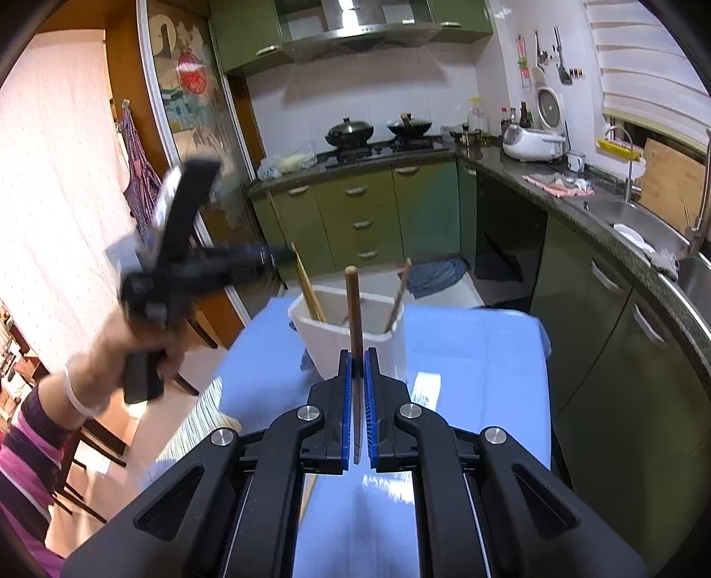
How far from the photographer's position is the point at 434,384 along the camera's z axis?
1.309ft

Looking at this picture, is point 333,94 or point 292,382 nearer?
point 292,382

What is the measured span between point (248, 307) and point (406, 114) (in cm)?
144.3

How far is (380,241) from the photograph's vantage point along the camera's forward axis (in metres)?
1.781

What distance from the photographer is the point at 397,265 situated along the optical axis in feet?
6.258

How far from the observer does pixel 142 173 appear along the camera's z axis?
84.9 centimetres

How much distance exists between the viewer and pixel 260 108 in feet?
5.418

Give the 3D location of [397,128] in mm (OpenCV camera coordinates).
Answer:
(277, -1040, 1489)

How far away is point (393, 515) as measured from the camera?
25.3 centimetres

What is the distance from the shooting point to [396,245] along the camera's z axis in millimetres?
1801

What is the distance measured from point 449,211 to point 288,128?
1333mm

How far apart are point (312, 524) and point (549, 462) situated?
0.324 m

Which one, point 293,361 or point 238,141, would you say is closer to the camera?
point 293,361

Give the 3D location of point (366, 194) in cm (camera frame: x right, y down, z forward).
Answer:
(7.9, -59.1, 156.9)

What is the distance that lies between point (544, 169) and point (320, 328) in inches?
49.18

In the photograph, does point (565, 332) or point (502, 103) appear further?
point (502, 103)

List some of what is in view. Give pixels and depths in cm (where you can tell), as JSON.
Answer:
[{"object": "steel hood", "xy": [360, 31]}, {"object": "dark stone worktop", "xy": [510, 170], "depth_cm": 95.9}, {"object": "rice cooker", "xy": [533, 142], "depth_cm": 95.2}]

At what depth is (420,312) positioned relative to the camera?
1.742ft
